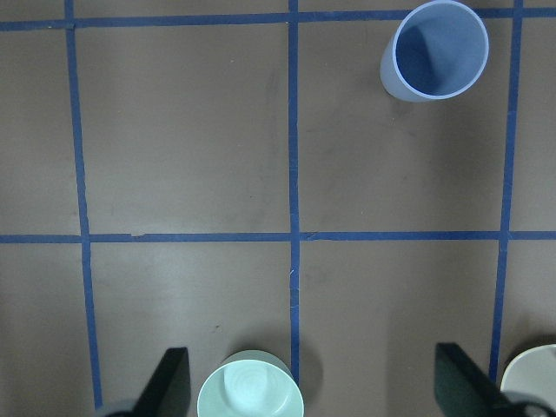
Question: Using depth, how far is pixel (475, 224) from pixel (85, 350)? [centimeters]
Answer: ~48.9 centimeters

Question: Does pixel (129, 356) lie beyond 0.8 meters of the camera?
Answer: No

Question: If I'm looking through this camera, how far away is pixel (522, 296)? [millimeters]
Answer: ~469 millimeters

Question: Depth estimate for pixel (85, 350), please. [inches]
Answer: ~19.5 inches

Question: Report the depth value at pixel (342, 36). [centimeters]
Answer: ~43.2 centimeters

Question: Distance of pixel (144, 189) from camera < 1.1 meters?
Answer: Yes

